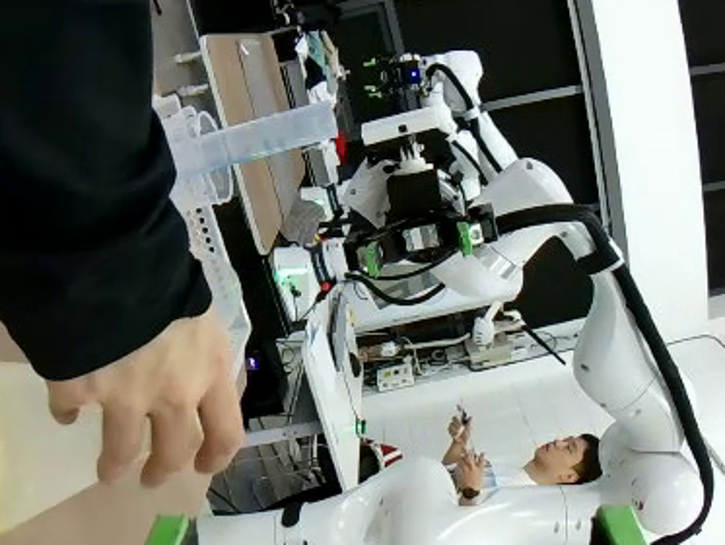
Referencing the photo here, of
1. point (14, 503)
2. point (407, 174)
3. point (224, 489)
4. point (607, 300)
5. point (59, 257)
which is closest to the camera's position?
point (59, 257)

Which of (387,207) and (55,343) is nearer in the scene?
(55,343)

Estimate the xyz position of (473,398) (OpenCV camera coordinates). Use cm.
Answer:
(76.4, 86.2, 476.1)

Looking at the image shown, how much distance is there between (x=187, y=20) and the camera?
4.305 m

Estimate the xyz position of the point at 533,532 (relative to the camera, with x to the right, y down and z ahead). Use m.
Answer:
(0.221, 0.334, 0.848)

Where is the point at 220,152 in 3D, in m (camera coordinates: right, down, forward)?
(-0.124, -0.105, 0.603)

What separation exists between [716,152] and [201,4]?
3645mm

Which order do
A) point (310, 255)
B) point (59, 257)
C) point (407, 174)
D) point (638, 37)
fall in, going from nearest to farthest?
point (59, 257) < point (407, 174) < point (310, 255) < point (638, 37)

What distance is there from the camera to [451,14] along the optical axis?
4.334 meters

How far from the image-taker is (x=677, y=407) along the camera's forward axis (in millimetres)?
820

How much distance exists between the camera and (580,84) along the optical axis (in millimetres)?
4519

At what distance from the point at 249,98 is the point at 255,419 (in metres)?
1.339

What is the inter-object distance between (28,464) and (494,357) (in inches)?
187.40

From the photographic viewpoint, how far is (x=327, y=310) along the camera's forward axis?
95.63 inches

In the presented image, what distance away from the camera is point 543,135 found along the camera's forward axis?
4.704 metres

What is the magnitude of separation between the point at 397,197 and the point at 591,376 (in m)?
0.368

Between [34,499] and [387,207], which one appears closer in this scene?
[34,499]

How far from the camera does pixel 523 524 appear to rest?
0.851 m

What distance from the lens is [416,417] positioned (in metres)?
4.727

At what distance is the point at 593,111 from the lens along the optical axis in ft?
14.878

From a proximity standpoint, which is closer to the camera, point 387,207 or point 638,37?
point 387,207

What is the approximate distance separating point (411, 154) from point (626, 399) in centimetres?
42.0

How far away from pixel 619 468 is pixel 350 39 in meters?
3.917
